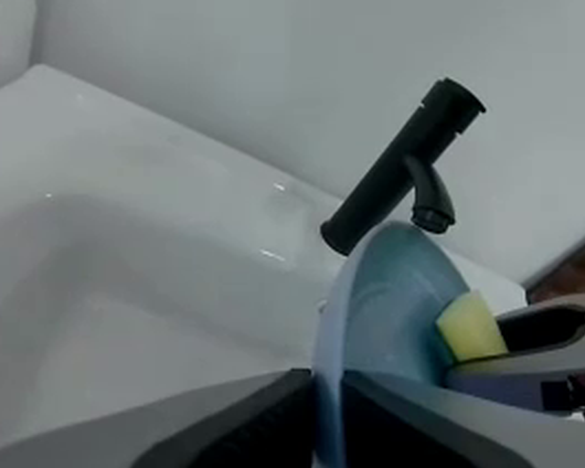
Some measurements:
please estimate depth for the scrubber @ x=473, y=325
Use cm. 19.2 cm
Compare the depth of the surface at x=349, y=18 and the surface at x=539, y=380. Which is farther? the surface at x=349, y=18
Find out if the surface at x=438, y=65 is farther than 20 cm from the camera yes
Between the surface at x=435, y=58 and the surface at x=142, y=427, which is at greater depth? the surface at x=435, y=58
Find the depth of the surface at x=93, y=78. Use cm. 31.6 cm
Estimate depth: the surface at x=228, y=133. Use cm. 35.7 cm
